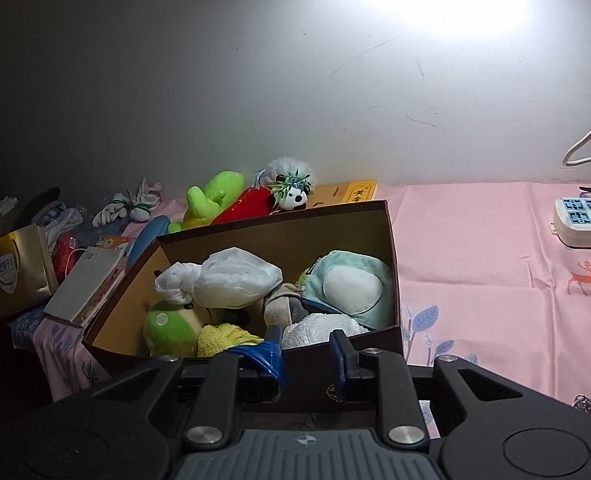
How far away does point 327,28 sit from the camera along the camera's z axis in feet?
1.75

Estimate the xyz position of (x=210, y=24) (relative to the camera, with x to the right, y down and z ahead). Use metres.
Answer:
(-0.177, -0.442, 0.594)

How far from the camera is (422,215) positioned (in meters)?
0.55

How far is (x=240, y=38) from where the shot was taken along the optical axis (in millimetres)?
595

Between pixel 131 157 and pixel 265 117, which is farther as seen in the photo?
pixel 131 157

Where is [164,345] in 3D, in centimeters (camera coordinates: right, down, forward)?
(-14.8, 11.8, 35.5)

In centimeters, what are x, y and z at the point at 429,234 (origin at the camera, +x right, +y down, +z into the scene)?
(20.4, -0.9, 50.0)

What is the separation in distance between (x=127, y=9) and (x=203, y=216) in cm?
55.9

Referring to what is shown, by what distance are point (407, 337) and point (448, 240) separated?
0.19 m

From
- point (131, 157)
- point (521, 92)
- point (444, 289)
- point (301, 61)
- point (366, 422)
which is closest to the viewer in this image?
point (366, 422)

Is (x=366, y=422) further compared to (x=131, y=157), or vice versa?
(x=131, y=157)

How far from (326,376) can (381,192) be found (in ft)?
1.52

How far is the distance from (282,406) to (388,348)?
0.427 ft

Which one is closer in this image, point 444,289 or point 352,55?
point 444,289

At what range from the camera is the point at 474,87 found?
19.53 inches

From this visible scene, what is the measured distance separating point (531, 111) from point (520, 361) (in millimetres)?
444

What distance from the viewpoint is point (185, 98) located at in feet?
2.34

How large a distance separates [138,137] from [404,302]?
0.78 metres

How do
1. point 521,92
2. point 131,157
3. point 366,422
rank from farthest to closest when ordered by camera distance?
point 131,157, point 521,92, point 366,422

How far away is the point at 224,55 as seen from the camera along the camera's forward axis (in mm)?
625

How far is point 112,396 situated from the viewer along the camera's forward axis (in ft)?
0.23

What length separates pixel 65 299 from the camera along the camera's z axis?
64.0cm

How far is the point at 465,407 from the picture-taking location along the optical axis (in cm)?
6.0
